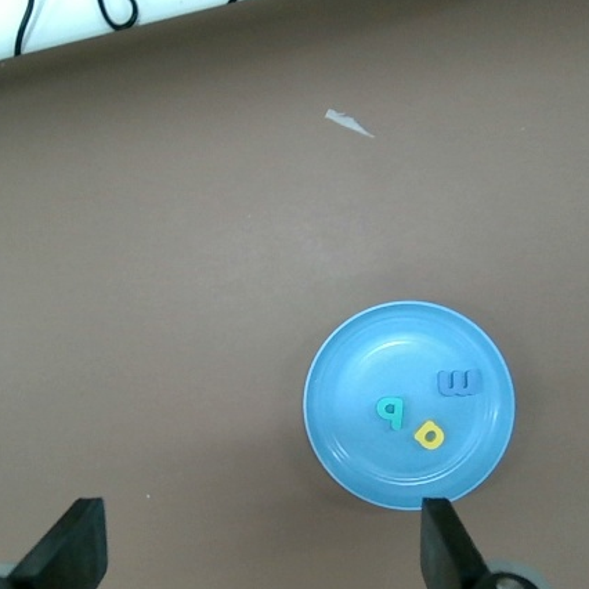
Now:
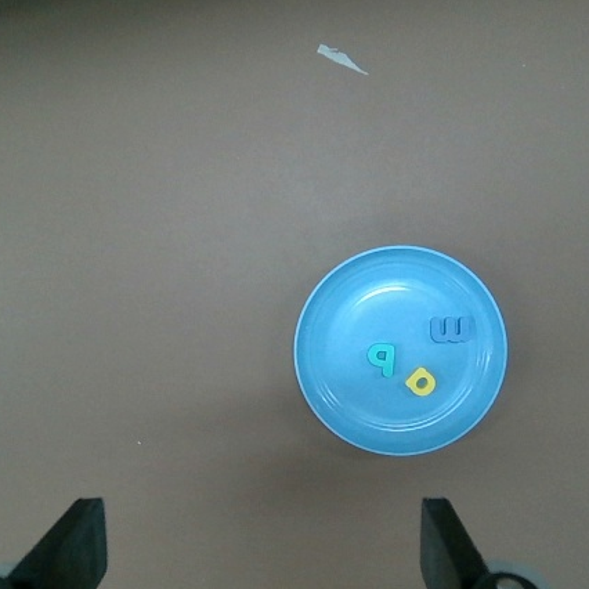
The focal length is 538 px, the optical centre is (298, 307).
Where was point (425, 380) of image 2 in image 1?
[433, 434]
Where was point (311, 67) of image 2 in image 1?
[320, 130]
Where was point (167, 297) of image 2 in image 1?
[179, 351]
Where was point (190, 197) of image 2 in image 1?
[202, 253]
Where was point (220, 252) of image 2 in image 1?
[231, 306]
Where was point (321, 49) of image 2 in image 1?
[329, 113]
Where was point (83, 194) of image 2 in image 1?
[99, 250]
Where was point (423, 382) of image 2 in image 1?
[432, 435]
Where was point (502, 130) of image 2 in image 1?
[504, 189]
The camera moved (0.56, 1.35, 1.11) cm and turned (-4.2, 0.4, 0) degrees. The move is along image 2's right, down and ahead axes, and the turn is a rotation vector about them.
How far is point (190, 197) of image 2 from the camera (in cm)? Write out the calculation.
Match in image 1: (202, 253)
Lens distortion: small
Without the rotation = (202, 253) rotated by (4.2, -0.4, 0) degrees = (197, 213)
Parallax in y = 213 − 197 = 16 px
Pixels from centre = 213 − 307 = -94 px
Depth = (focal length × move down − pixels from centre × move ahead) ÷ parallax = (538 × 1.35 − (-94) × 1.11) ÷ 16 = (726.3 − (-104.34)) ÷ 16 = 830.64 ÷ 16 = 51.9 cm
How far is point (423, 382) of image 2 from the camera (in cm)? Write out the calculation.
Match in image 1: (432, 435)
Lens distortion: small
Without the rotation = (432, 435) rotated by (4.2, -0.4, 0) degrees = (426, 394)
Parallax in y = 394 − 382 = 12 px
Pixels from centre = 394 − 307 = 87 px
Depth = (focal length × move down − pixels from centre × move ahead) ÷ parallax = (538 × 1.35 − 87 × 1.11) ÷ 12 = (726.3 − 96.57) ÷ 12 = 629.73 ÷ 12 = 52.5 cm
